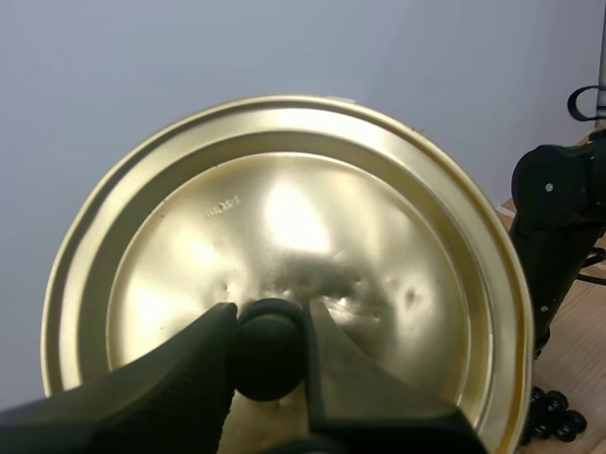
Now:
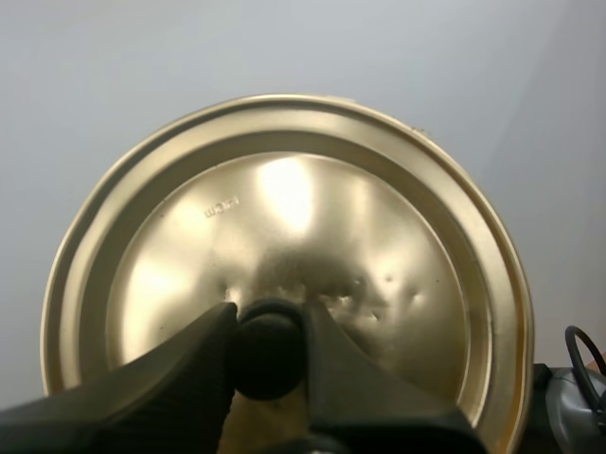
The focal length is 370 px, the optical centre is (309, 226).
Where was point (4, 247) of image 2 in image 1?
out of view
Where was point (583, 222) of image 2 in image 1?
[527, 42]
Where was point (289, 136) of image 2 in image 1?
moved
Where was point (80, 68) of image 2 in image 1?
out of view
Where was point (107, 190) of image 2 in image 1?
moved
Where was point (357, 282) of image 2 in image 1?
moved
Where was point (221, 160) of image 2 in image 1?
moved
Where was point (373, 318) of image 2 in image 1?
moved
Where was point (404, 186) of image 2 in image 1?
moved
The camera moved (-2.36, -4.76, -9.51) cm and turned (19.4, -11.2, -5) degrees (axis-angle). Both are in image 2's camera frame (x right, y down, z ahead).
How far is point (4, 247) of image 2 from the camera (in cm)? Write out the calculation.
In image 1: out of view, so can't triangulate
Depth ≈ 37.2 cm
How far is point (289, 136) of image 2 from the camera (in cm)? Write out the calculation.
In image 1: it moved, so can't triangulate
Depth ≈ 13.5 cm
